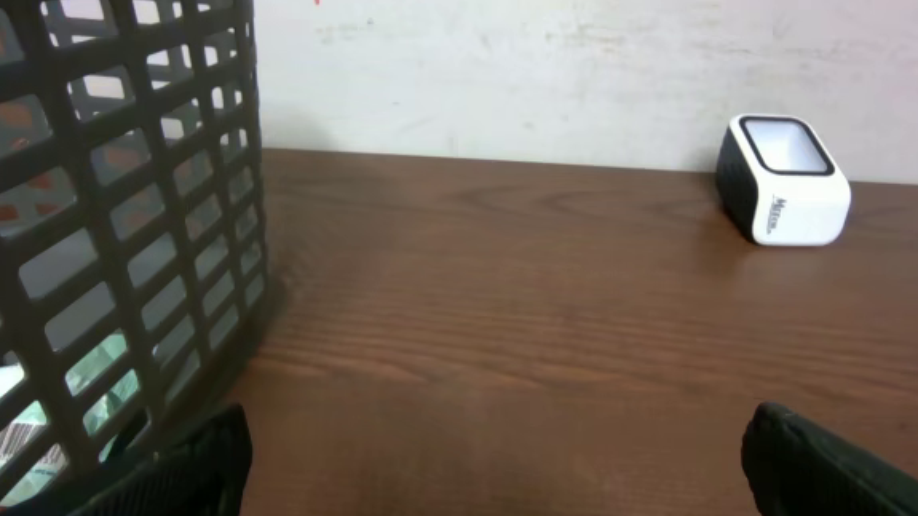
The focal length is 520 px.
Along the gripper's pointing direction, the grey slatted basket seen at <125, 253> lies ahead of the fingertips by 103 mm.
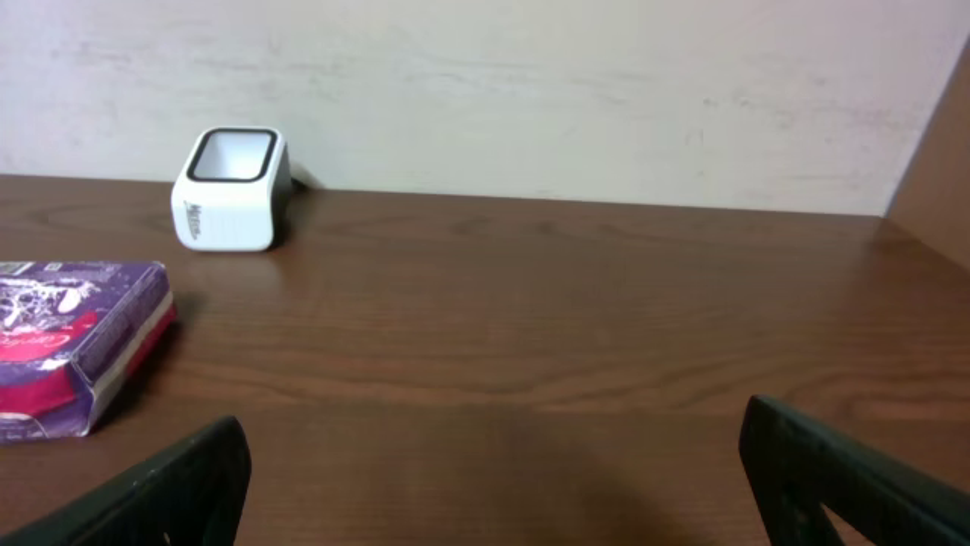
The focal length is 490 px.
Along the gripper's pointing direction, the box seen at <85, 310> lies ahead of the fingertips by 181 mm.
